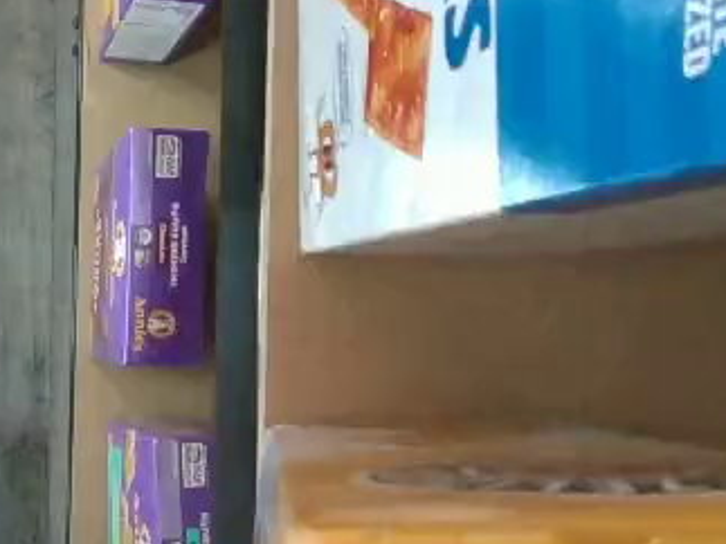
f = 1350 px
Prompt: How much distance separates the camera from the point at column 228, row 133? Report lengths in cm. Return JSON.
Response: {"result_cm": 38.8}

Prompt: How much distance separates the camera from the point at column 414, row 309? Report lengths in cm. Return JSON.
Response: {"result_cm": 34.4}

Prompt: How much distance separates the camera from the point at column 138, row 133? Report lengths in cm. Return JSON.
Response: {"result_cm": 78.1}

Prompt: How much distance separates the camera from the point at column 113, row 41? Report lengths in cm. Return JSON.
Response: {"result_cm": 90.7}

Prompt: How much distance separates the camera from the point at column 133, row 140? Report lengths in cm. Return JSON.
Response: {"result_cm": 78.0}

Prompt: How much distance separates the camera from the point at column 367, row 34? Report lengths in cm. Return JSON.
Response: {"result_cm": 27.5}

